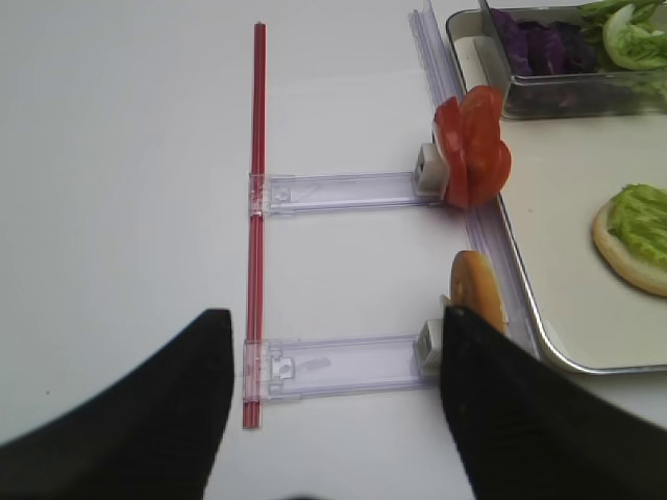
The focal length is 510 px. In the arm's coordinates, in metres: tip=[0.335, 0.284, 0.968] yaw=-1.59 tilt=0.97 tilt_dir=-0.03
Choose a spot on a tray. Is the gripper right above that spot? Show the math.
Tray: pixel (600, 327)
Spot straight below the gripper: (325, 479)
Offset right in the picture ~ 0.185 m
Offset up in the picture ~ 0.092 m
Picture right, in the arm's axes = (cos(yaw), sin(yaw)) = (cos(-1.59), sin(-1.59)) = (-0.019, -1.000)
Picture up, in the arm's axes = (-sin(yaw), cos(yaw)) = (1.000, -0.019)
Move = offset right * picture right + offset up * picture up = 0.185 * (-0.019, -1.000) + 0.092 * (1.000, -0.019) = (0.088, -0.187) m
Target = tip + move = (0.335, 0.284) + (0.088, -0.187) = (0.423, 0.097) m
Distance to move = sqrt(0.088**2 + (-0.187)**2) = 0.207 m
Lined up (within 0.02 m)? 0.207 >= 0.02, so no
